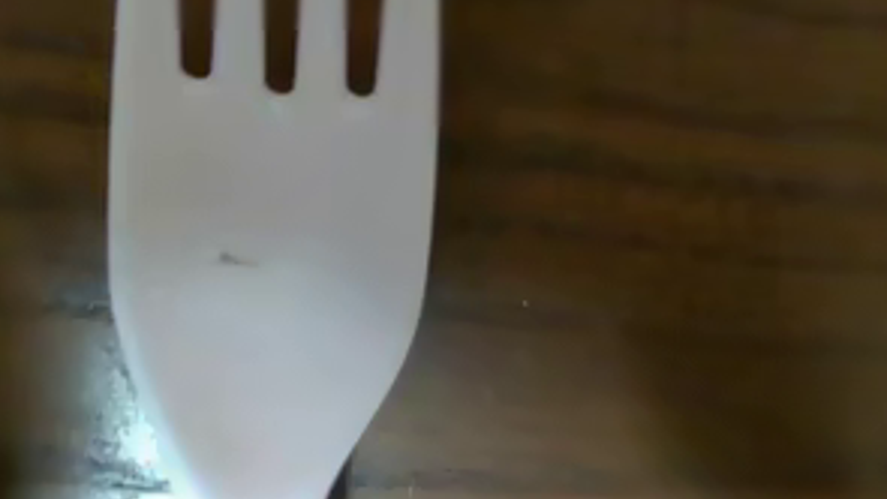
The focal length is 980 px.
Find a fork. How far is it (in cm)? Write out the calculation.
Location: (269, 187)
Endpoints: (109, 279), (421, 289)
Span in pixels = √((421 − 109)² + (289 − 279)²) = 312 px
Actual span ≈ 2.6 cm
Depth = focal length × actual span / span in pixels = 980 × 2.6 / 312 = 8.2 cm
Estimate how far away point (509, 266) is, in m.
0.086
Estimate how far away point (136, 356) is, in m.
0.085
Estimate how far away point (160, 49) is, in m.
0.076
